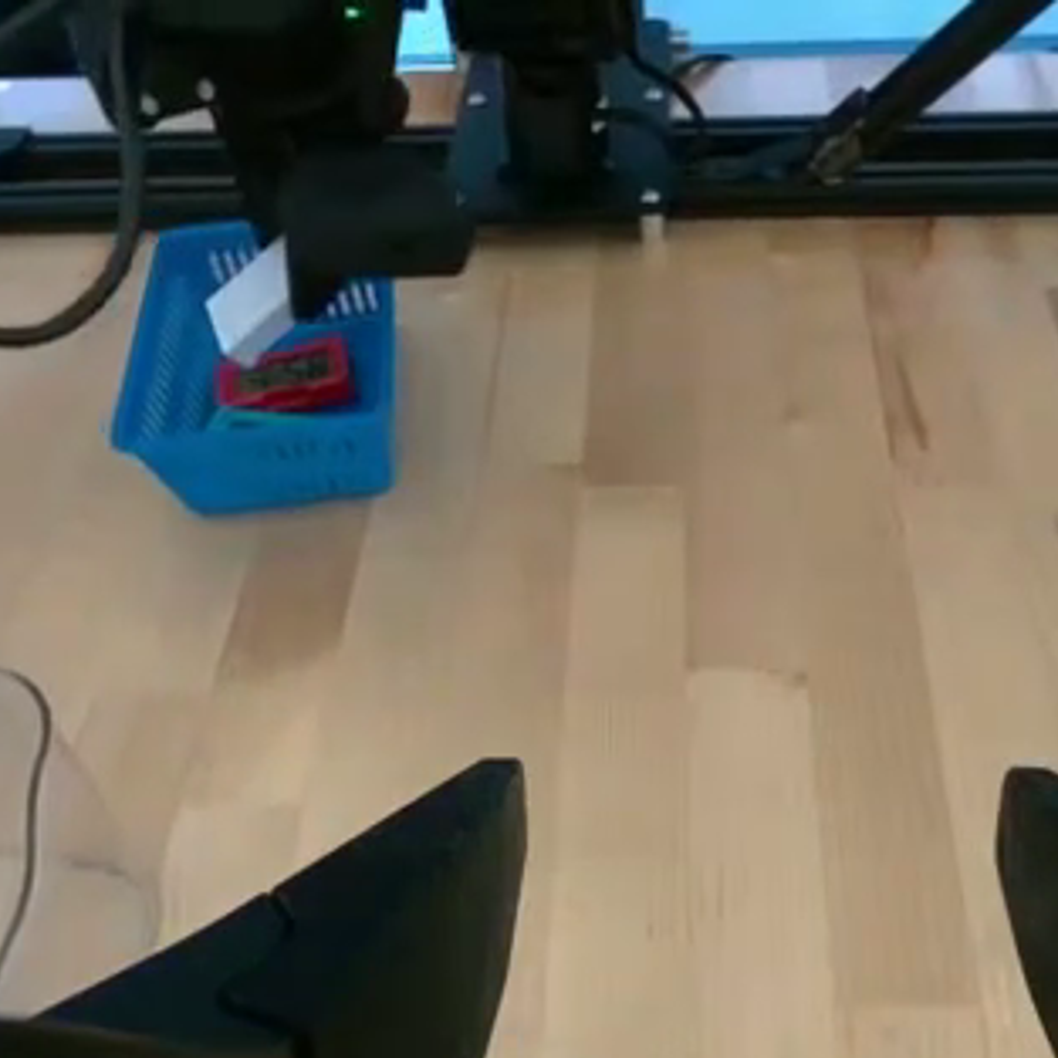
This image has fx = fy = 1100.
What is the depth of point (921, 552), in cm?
46.5
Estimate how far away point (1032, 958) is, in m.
0.097
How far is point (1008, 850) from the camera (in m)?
0.103
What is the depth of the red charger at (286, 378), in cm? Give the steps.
Physical size ≈ 6.3 cm
Edge pixels: (216, 390), (350, 368)
Size in the image = √((350 − 216)² + (390 − 368)²) = 136 px
Distance = focal length × physical size / size in the image = 1100 × 6.3 / 136 = 51.0 cm
